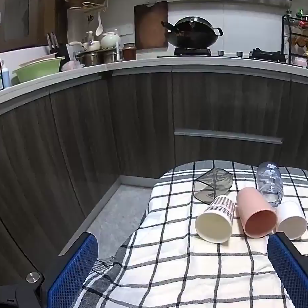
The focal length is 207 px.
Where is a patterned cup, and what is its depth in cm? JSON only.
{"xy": [216, 221], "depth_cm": 37.7}
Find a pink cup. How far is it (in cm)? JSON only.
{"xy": [257, 216], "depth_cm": 41.4}
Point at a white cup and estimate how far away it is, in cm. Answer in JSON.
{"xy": [292, 220], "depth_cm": 36.6}
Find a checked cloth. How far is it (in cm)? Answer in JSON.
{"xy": [185, 299], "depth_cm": 29.0}
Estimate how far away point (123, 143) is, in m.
1.238
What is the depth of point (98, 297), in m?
0.281
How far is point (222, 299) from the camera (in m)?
0.288
